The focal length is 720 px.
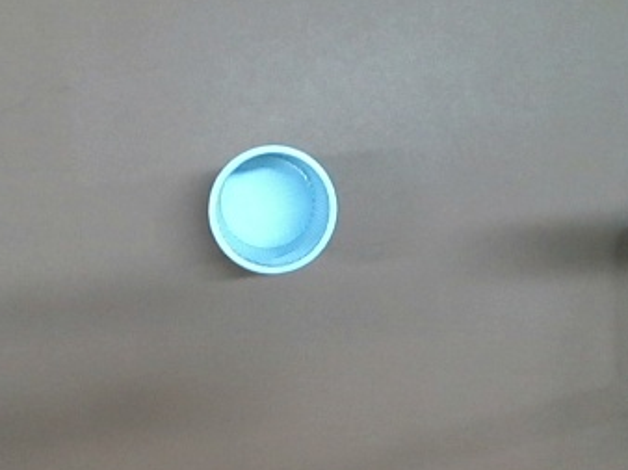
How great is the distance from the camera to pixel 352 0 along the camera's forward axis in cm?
60.4

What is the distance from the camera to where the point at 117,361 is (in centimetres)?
60.4

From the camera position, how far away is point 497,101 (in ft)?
2.049

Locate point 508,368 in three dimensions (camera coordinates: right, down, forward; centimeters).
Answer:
(16.7, 11.8, 64.5)

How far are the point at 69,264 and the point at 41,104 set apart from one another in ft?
0.437

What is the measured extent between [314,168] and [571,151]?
234mm

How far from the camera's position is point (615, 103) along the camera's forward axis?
63.6 cm

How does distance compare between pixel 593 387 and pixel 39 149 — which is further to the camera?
pixel 593 387

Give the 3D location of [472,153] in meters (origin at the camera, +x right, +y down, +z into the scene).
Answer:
(0.128, -0.065, 0.626)

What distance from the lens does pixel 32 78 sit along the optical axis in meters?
0.578

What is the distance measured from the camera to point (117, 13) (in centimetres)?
58.3

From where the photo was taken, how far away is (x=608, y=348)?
2.142ft

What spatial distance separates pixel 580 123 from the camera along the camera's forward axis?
63.4 centimetres

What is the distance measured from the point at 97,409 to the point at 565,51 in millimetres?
490

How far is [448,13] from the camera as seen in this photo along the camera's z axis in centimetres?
61.4

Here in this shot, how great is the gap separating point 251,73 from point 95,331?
0.829 ft

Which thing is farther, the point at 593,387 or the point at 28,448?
the point at 593,387

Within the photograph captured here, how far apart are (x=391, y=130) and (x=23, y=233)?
318 millimetres

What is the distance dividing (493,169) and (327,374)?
0.719 ft

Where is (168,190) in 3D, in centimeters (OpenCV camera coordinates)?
(-12.2, -3.7, 59.8)

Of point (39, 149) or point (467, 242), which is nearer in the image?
point (39, 149)
